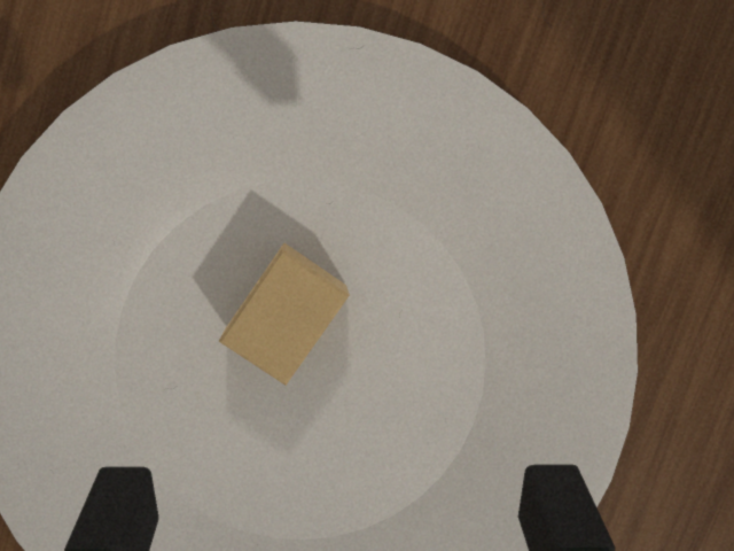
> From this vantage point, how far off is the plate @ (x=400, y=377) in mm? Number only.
236
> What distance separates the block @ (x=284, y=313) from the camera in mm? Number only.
208
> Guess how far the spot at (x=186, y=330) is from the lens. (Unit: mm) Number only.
227
